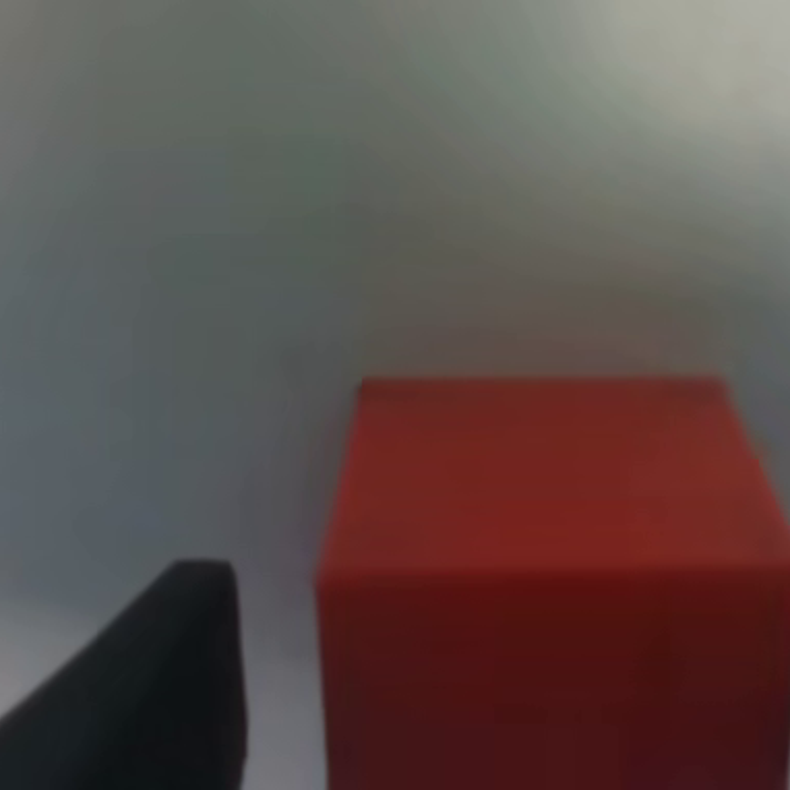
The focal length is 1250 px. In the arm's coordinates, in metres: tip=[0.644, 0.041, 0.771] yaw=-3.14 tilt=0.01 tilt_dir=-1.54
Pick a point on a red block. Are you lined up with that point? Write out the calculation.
Red block: pixel (563, 575)
Spot straight below the gripper: (539, 607)
Offset right in the picture ≈ 0.001 m
Offset up in the picture ≈ 0.016 m
Picture right, in the arm's axes = (cos(yaw), sin(yaw)) = (cos(-3.14), sin(-3.14)) = (-1.000, -0.002)
Picture up, in the arm's axes = (-sin(yaw), cos(yaw)) = (0.002, -1.000)
Move = offset right * picture right + offset up * picture up = 0.001 * (-1.000, -0.002) + 0.016 * (0.002, -1.000) = (-0.001, -0.016) m
Target = tip + move = (0.644, 0.041) + (-0.001, -0.016) = (0.643, 0.025) m
Length of the move = sqrt((-0.001)^2 + (-0.016)^2) = 0.016 m
Lined up (within 0.02 m)? 0.016 < 0.02, so yes
